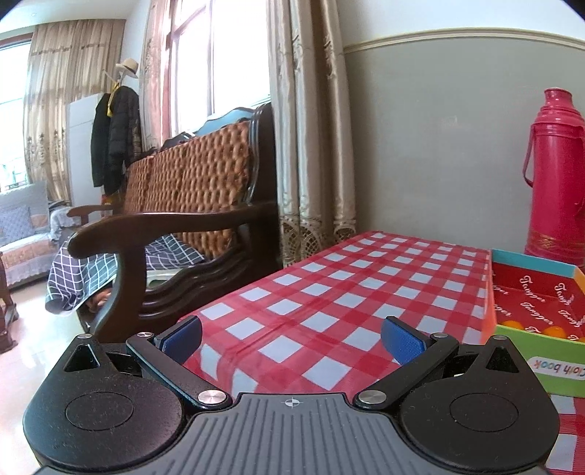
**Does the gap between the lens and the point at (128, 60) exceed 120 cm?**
yes

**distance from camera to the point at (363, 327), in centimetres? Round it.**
Roughly 28 cm from the viewpoint.

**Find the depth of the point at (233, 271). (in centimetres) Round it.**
Looks like 77 cm.

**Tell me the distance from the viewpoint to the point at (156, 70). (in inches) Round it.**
It's 57 in away.

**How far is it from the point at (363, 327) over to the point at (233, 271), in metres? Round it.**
I'd say 0.55 m.

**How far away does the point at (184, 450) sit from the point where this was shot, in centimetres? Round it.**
I'd estimate 4 cm.

